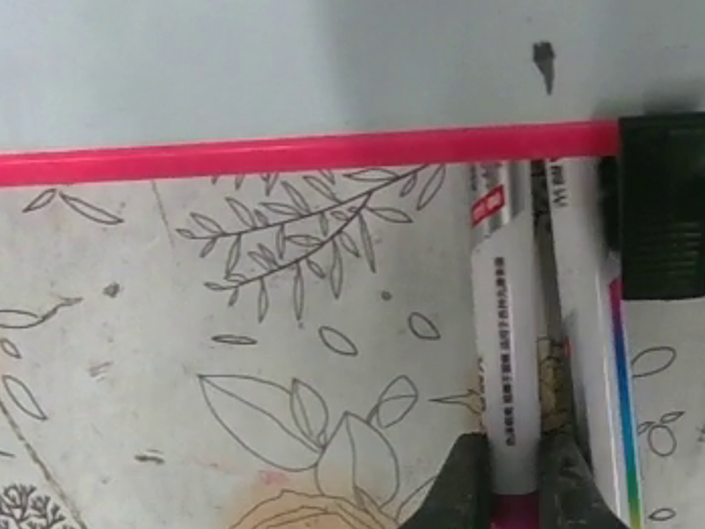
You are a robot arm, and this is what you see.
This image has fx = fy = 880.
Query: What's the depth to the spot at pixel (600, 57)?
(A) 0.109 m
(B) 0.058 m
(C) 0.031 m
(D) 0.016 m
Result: A
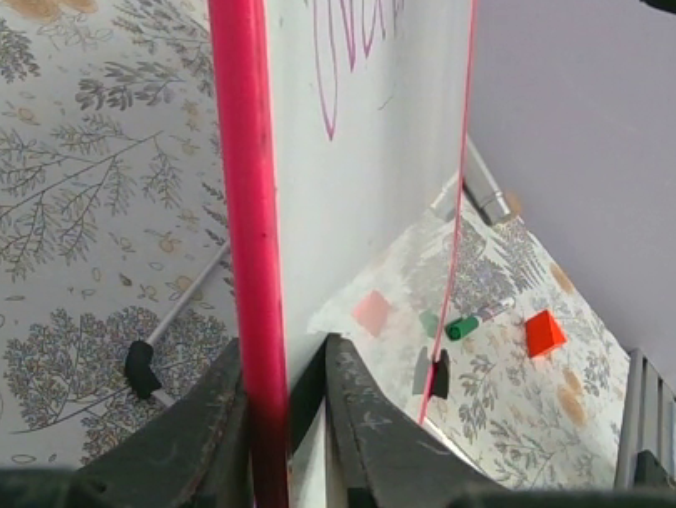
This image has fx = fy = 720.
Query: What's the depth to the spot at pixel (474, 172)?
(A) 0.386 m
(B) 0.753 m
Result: B
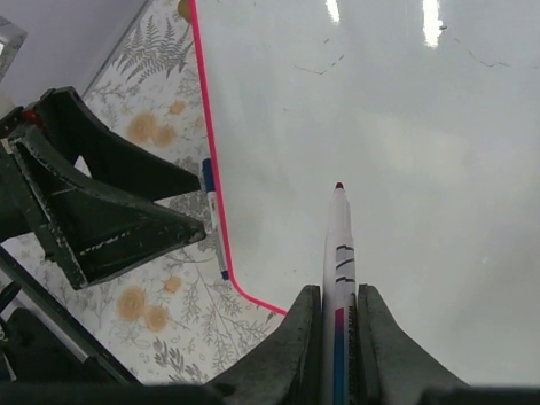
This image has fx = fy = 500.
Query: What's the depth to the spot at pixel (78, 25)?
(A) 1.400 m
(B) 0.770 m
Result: B
